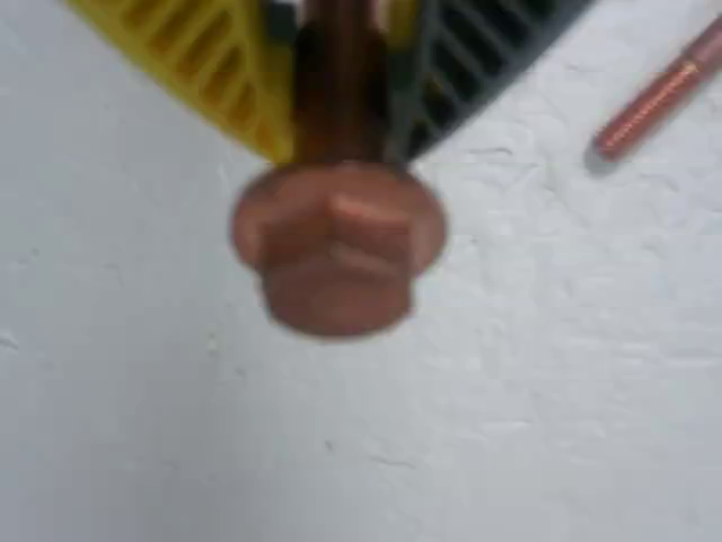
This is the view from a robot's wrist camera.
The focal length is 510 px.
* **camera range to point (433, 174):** 11.5 in
